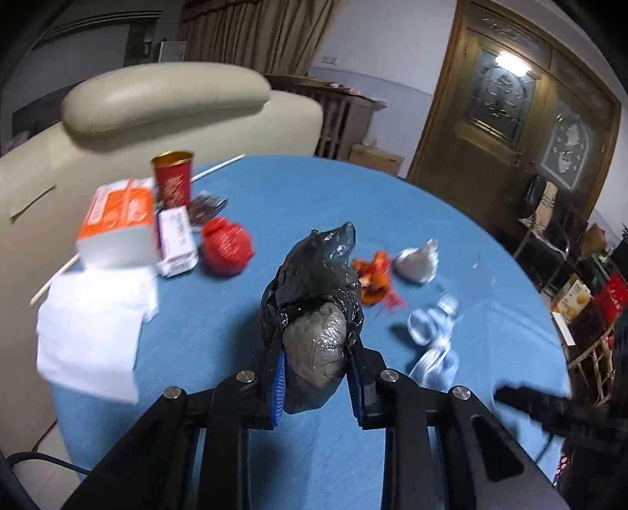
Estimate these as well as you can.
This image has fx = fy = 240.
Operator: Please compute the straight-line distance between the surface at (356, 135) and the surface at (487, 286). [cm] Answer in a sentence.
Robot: The vector from the surface at (356, 135) to the surface at (487, 286) has a length of 211.2 centimetres.
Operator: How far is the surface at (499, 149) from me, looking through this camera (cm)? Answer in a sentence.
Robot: Along the camera's viewing axis, the surface at (499, 149) is 164.7 centimetres out.
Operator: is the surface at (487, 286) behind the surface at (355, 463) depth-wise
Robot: Yes.
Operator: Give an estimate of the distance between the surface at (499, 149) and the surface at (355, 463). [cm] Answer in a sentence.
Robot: From the surface at (499, 149) to the surface at (355, 463) it is 275.5 centimetres.
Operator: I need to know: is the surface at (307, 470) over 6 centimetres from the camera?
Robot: Yes.
